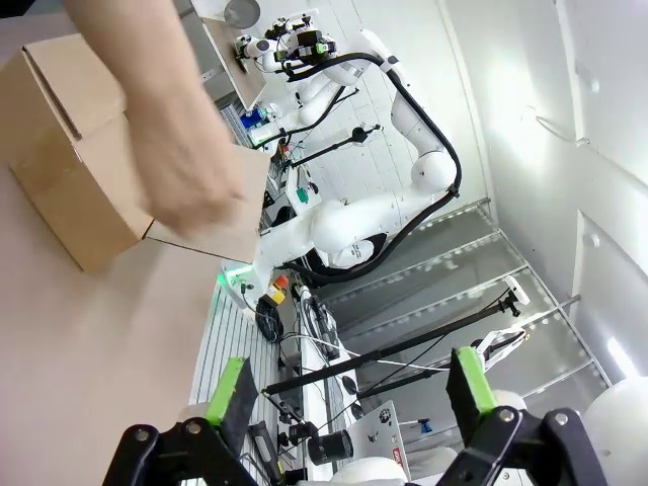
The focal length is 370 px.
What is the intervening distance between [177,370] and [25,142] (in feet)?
1.179

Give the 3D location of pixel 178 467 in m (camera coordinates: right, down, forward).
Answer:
(-0.044, 0.067, 0.092)

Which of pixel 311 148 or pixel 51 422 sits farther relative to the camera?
pixel 311 148

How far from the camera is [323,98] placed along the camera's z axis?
1.955 metres

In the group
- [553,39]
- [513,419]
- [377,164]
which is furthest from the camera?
[377,164]

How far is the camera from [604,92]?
1.486m

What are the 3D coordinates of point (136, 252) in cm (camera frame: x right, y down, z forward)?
(-27.3, 0.6, 48.6)

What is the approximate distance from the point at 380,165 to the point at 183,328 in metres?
3.156

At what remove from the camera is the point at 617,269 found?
202.1 centimetres

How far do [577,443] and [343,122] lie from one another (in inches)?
130.18

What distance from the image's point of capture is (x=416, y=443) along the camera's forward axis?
2.698 metres

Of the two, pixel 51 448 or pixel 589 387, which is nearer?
pixel 51 448

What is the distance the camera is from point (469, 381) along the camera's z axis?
119 mm

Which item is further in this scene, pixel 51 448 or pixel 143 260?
pixel 143 260

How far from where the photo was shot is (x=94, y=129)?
302mm

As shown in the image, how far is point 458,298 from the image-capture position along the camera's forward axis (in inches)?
130.85

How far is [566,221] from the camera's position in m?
2.476

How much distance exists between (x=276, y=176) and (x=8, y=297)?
1.930 m

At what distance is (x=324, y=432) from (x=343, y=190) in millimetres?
2817

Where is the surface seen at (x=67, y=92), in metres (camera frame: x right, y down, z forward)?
(-0.248, -0.151, 0.269)

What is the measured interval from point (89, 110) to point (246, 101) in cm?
166.5

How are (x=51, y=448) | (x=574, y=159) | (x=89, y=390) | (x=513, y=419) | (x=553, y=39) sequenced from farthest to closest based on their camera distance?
(x=574, y=159) > (x=553, y=39) > (x=89, y=390) > (x=51, y=448) > (x=513, y=419)

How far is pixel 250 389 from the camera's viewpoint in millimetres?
135
